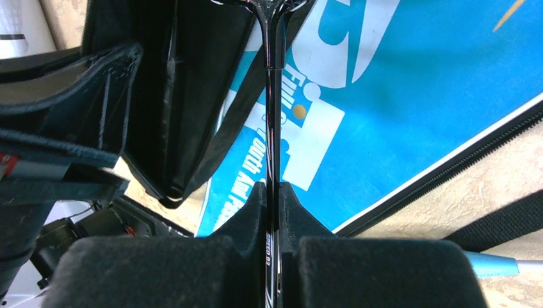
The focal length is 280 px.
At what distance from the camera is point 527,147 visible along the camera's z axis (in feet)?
0.511

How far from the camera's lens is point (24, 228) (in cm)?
13.3

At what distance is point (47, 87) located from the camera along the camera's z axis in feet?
0.425

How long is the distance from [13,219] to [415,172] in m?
0.221

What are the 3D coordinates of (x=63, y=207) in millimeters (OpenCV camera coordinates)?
(-353, 80, 454)

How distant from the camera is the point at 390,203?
0.678ft

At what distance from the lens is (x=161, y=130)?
29.1 cm

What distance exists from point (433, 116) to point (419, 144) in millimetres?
19

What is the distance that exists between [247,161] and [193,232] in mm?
198

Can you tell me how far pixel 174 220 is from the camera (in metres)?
0.421

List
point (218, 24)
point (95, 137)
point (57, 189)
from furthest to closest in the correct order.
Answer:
point (218, 24)
point (95, 137)
point (57, 189)

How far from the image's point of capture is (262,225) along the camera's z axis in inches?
3.46

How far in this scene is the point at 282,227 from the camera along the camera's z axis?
0.088 meters

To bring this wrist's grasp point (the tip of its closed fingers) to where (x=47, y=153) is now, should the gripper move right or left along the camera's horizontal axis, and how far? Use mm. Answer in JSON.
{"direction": "left", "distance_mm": 103}

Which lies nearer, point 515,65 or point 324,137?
point 515,65

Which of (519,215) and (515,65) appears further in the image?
(519,215)

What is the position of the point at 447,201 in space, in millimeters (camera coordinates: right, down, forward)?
(119, 29, 192)

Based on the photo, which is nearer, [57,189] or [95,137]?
[57,189]

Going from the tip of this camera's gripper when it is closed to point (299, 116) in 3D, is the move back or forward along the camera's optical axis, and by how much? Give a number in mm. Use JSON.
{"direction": "forward", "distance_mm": 64}

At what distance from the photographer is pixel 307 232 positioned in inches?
3.19

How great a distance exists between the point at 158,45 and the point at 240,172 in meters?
0.133

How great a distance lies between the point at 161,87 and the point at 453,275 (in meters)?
0.274

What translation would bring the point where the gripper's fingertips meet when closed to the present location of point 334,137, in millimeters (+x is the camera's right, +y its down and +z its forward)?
(45, -31, 57)

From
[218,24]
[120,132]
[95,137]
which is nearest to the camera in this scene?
[95,137]

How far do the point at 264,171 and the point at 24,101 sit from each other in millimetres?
179

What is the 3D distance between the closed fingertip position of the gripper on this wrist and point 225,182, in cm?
15.5

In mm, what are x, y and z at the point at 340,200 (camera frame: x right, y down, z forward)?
(52, 34, 228)
